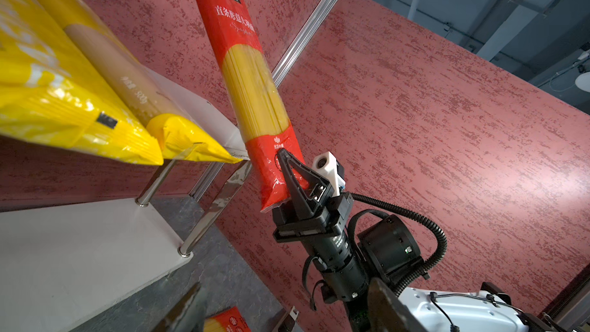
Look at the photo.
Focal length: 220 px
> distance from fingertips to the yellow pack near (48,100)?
Around 12.2 cm.
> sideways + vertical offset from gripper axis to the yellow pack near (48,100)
Left: 9.5 cm, up: 7.0 cm.
